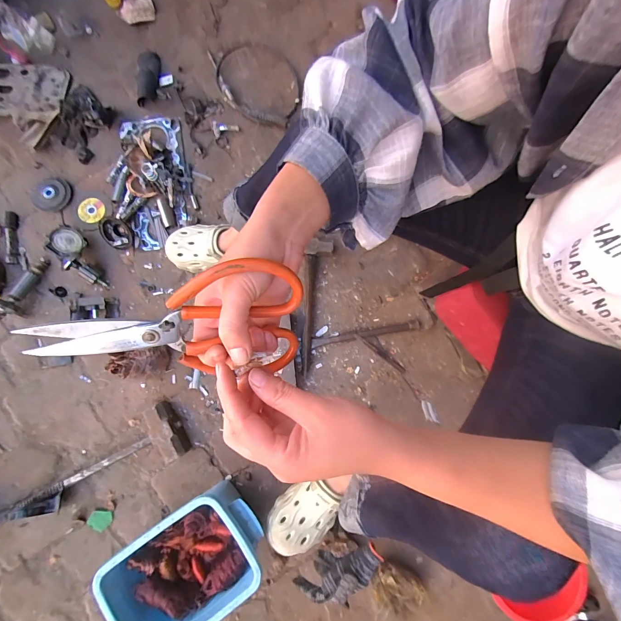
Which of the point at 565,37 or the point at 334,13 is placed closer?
the point at 565,37

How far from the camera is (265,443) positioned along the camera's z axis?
0.21m

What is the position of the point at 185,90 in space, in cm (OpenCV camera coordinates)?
(-30.5, -53.7, 80.2)

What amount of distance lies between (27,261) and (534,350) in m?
1.02

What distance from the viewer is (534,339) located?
0.44 metres

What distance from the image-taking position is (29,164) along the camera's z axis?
0.77 metres

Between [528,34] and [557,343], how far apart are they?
1.181ft

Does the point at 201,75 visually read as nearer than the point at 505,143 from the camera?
No

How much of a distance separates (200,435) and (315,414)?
0.61 meters

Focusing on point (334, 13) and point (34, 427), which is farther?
point (334, 13)

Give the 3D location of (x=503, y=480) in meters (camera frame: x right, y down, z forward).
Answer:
(0.147, 0.129, 0.236)

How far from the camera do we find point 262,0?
85.2 centimetres

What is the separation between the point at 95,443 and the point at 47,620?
36.9 centimetres

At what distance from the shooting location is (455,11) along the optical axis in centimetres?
23.1

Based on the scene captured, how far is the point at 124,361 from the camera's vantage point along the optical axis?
2.135 ft

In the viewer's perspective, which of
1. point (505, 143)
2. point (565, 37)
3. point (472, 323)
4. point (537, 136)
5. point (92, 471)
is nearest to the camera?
point (565, 37)

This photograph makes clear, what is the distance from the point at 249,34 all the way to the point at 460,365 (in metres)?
1.01

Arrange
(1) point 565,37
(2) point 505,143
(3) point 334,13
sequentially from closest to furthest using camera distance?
(1) point 565,37 → (2) point 505,143 → (3) point 334,13

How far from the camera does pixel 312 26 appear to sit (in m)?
0.92

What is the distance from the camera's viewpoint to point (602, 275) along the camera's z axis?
0.23 m

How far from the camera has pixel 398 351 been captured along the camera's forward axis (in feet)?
2.56

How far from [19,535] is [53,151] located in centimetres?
86.6

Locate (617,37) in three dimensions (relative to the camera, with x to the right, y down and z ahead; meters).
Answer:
(0.165, -0.147, 0.173)
